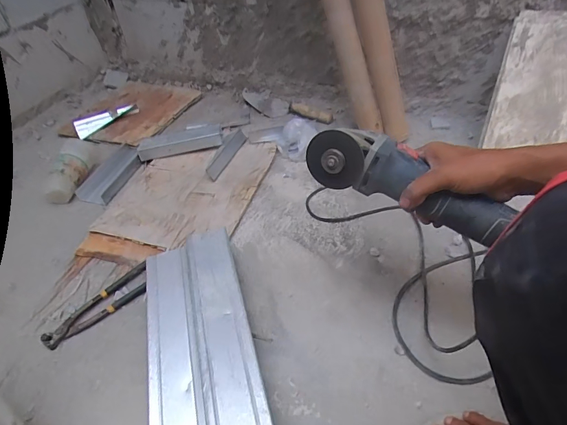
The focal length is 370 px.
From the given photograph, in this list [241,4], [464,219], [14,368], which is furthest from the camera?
[241,4]

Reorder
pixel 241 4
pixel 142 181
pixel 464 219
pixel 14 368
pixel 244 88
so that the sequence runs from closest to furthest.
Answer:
pixel 464 219 < pixel 14 368 < pixel 142 181 < pixel 241 4 < pixel 244 88

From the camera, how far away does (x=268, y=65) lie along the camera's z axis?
113.8 centimetres

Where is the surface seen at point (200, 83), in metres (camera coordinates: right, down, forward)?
(-0.280, -0.436, 1.250)

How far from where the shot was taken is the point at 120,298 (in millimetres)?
662

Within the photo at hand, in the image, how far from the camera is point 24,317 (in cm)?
65.7

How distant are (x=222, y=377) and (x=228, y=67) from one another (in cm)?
101.6

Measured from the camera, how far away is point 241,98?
3.918 ft

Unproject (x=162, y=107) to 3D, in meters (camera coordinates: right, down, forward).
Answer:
(-0.378, -0.326, 1.148)

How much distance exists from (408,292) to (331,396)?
8.49 inches

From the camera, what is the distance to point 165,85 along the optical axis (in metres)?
1.272

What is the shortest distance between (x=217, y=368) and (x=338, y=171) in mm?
296

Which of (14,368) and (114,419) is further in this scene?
(14,368)

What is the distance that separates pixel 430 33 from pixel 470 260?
568 millimetres

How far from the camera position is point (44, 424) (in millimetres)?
528

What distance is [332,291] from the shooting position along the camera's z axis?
0.647 metres

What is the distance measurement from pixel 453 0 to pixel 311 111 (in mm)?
423

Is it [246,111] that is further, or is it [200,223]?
[246,111]

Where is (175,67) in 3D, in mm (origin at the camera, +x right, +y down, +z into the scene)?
(-376, -501, 1276)

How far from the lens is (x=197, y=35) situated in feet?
3.900

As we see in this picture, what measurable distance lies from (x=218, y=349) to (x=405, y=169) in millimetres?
337

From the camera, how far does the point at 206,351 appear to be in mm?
497

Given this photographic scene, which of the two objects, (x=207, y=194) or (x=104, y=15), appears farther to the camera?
(x=104, y=15)
